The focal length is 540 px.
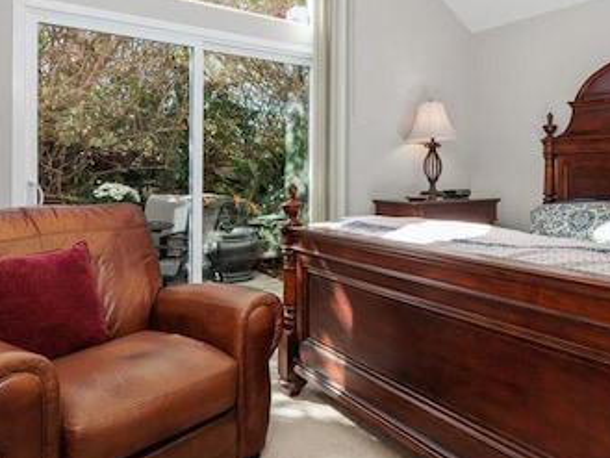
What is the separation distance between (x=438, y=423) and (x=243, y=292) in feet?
2.93

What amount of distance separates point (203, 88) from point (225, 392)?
212 centimetres

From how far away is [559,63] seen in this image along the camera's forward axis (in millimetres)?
3749

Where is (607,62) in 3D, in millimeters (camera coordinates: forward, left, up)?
(3403, -2138, 1179)

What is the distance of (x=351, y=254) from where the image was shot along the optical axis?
2.40 m

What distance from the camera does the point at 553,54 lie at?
3.78m

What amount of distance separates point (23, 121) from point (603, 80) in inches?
139

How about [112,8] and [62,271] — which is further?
[112,8]

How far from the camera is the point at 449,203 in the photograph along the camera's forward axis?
386cm

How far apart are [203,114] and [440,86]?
2006 millimetres

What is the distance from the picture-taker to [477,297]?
5.59 feet

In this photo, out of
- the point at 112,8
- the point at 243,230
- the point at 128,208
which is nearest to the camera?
the point at 128,208

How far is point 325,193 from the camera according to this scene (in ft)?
12.8

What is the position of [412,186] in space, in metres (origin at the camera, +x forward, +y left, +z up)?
(4.32, -0.89, 0.35)

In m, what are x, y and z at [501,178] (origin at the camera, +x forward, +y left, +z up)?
(4.32, -1.66, 0.42)

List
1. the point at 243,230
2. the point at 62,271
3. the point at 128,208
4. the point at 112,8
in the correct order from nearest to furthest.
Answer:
the point at 62,271 < the point at 128,208 < the point at 112,8 < the point at 243,230

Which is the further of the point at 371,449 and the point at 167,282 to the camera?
the point at 167,282

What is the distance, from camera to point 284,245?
2.88 meters

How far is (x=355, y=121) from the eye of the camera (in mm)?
3970

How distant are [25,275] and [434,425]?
4.87 ft

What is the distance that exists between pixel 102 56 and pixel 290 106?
1.24 m

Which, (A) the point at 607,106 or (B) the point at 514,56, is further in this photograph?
(B) the point at 514,56

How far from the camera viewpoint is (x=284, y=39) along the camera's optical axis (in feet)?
12.4
